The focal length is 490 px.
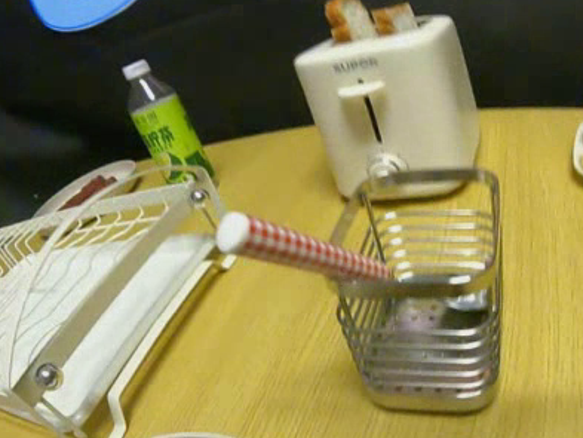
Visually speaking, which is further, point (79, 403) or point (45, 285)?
point (45, 285)

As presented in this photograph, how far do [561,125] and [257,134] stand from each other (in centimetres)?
48.2

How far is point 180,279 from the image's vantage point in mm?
386

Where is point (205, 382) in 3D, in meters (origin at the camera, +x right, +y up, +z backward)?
(-0.058, -0.118, -0.295)

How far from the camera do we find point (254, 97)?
0.77m

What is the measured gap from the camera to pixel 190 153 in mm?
556

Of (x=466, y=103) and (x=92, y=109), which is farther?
(x=92, y=109)

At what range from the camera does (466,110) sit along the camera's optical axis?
414 millimetres

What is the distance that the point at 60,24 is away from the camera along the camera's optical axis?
0.77 m

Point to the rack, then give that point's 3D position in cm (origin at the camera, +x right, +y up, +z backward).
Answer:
(42, 303), at (-27.7, -8.8, -48.2)

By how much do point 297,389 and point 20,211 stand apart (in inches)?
42.74

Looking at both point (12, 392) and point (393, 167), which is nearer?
point (12, 392)

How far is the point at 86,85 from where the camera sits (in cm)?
84.2

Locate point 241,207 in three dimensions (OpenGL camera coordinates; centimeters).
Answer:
(-5.4, 1.6, -52.6)

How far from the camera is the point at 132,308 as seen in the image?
396 mm

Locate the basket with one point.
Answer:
(429, 303)

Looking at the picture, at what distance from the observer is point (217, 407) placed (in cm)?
27.0

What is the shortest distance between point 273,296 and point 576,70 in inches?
22.53

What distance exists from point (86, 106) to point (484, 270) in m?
0.89
